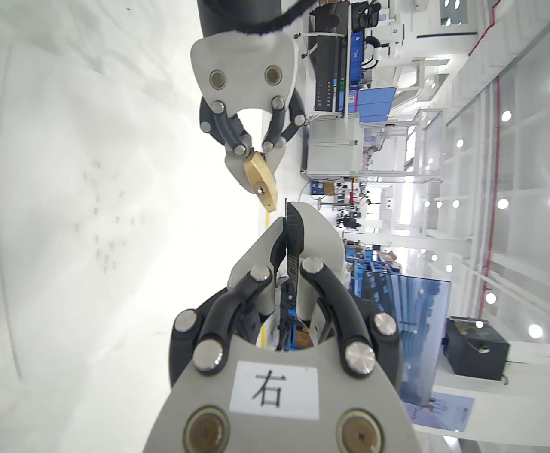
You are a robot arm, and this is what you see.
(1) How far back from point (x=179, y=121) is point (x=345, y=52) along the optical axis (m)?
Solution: About 2.32 m
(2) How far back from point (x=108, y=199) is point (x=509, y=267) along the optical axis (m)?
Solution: About 3.75 m
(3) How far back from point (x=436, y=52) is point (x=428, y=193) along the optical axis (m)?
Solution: About 1.20 m
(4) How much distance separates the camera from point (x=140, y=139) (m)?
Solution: About 0.25 m
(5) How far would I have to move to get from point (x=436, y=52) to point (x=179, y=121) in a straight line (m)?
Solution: About 7.17 m
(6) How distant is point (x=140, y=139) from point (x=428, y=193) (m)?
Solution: About 7.33 m
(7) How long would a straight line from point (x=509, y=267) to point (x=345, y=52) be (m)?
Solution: About 5.17 m
